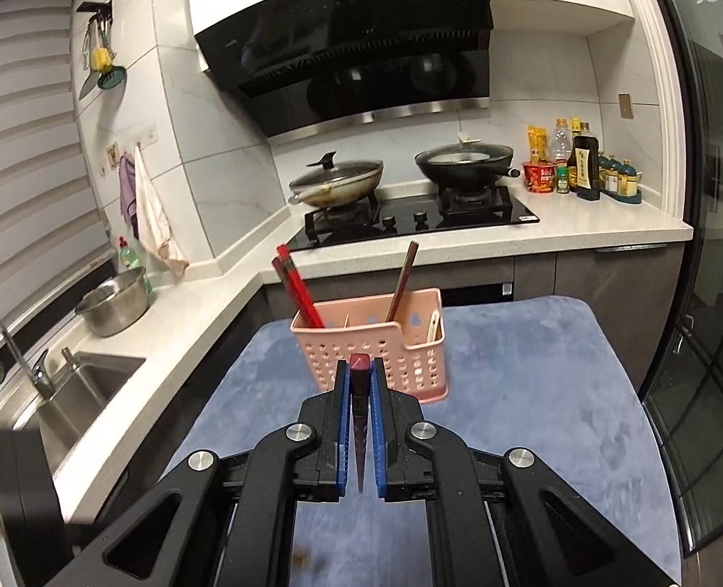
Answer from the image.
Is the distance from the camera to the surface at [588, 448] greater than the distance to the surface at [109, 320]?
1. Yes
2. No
2
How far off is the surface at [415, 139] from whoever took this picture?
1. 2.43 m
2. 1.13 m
2
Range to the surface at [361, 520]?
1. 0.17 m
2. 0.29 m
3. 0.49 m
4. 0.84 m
2
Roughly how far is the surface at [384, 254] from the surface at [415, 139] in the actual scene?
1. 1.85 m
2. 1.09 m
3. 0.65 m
3
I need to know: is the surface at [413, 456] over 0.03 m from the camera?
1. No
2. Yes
2
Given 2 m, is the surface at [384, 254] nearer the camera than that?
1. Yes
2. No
1
